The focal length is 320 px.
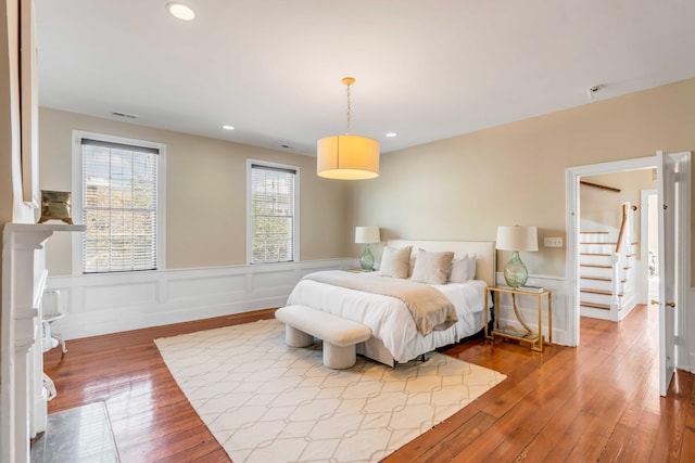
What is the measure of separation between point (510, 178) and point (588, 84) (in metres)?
1.34

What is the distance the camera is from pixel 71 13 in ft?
6.92

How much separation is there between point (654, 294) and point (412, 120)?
5.52m

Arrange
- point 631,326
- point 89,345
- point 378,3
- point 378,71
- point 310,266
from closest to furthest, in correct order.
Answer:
point 378,3 → point 378,71 → point 89,345 → point 631,326 → point 310,266

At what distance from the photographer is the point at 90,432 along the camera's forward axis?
6.95 ft

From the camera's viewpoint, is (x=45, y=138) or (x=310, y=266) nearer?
(x=45, y=138)

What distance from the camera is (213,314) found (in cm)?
488

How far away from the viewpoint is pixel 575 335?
365 centimetres

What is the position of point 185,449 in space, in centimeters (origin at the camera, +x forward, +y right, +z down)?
(196, -99, 133)

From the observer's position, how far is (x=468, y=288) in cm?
382

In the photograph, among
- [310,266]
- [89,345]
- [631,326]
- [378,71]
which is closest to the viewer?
[378,71]

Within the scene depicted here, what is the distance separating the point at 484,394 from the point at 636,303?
4855 mm

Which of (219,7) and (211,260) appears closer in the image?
(219,7)

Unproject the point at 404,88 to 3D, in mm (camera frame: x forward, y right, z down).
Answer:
(3164, 560, -1408)

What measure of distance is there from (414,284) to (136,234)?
372cm

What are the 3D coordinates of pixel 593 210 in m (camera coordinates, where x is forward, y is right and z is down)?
(5.55, 4.24, -0.36)

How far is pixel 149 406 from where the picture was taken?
2441 millimetres

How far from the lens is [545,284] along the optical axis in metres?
3.88

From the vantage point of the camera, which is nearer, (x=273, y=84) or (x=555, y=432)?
(x=555, y=432)

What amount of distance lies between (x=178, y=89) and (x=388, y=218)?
146 inches

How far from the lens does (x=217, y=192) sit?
496cm

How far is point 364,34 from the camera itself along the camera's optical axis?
7.57ft

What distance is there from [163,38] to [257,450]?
9.50ft
